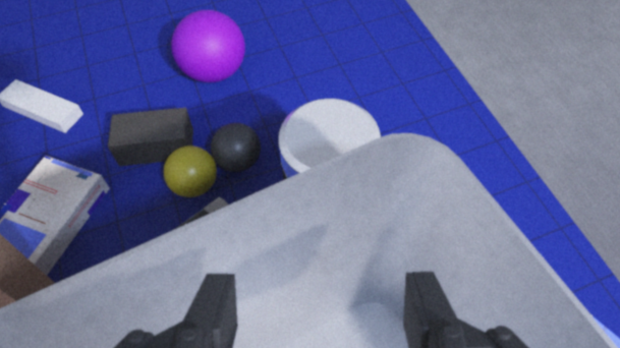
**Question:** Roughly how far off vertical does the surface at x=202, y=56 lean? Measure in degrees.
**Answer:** Approx. 29°.

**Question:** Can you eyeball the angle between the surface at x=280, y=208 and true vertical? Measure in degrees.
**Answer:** Approx. 0°.

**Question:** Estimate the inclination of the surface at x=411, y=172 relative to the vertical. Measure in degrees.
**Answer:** Approx. 0°.

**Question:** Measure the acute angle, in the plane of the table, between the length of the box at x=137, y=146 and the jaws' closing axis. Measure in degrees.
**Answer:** Approx. 7°.

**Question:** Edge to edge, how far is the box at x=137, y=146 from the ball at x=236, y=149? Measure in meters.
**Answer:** Approx. 0.021 meters.

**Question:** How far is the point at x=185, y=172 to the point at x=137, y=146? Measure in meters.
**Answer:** Approx. 0.060 meters.

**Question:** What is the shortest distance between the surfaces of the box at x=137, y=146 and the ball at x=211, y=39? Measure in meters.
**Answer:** Approx. 0.040 meters.

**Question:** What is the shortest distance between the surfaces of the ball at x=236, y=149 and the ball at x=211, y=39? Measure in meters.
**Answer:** Approx. 0.060 meters.

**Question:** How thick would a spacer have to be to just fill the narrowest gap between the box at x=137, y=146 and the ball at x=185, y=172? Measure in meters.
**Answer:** Approx. 0.007 meters.

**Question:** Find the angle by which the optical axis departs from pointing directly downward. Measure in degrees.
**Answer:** Approx. 33°.

